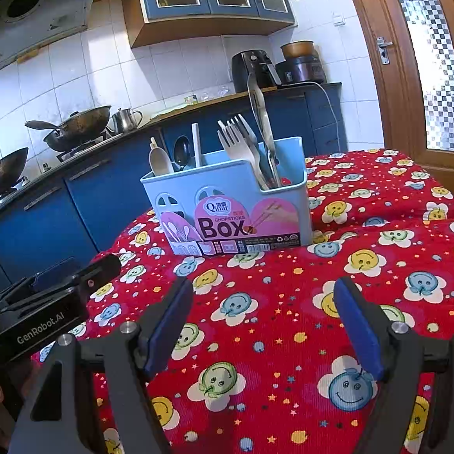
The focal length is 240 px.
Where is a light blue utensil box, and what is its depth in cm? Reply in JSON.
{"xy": [210, 209], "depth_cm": 24.9}
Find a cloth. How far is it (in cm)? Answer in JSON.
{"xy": [262, 361], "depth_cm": 14.3}
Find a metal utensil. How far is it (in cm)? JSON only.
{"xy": [232, 140], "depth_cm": 27.0}
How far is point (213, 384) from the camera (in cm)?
13.2
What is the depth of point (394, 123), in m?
1.250
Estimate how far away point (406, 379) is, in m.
0.046
